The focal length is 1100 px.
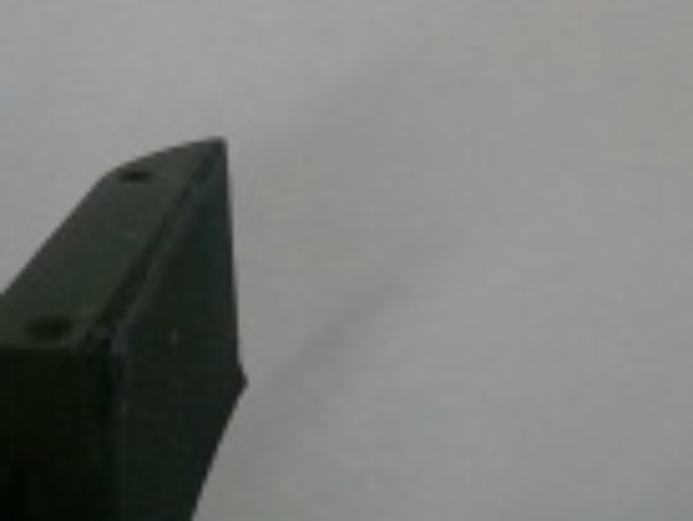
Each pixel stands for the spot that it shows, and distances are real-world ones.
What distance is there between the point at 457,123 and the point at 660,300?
0.149 feet

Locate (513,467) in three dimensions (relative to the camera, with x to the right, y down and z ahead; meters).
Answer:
(0.025, 0.031, 0.164)

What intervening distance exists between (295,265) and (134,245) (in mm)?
84

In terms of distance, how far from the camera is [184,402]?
0.09 metres

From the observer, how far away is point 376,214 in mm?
173

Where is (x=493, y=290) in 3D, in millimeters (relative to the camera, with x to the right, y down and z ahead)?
(24, 5, 174)

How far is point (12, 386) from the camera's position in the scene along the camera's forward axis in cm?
7.1

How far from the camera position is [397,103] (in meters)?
0.18

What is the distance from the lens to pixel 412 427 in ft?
0.53

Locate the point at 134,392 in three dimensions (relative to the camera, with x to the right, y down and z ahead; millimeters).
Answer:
(-14, 9, 75)

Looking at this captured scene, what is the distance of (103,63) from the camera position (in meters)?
0.17

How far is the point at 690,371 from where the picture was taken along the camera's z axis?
0.18m

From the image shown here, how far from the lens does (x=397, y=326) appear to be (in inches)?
6.60

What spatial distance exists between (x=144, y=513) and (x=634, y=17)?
156 mm

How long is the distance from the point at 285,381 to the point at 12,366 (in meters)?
0.09

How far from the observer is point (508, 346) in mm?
172
